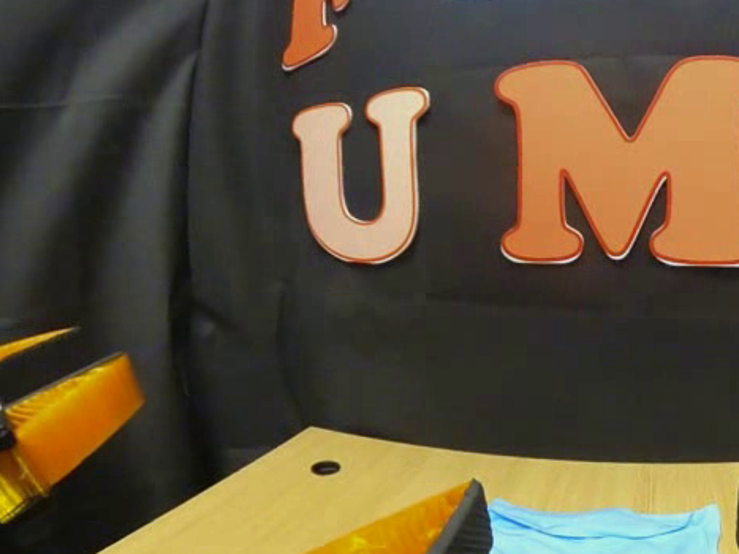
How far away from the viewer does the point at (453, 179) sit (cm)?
69.6 cm
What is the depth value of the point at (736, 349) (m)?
0.529 m
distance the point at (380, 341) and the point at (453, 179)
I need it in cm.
31.7 cm
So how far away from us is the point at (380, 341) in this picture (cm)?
82.9 cm
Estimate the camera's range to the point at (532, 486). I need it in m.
0.655 m
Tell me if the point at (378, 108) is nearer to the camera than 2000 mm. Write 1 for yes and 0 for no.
1
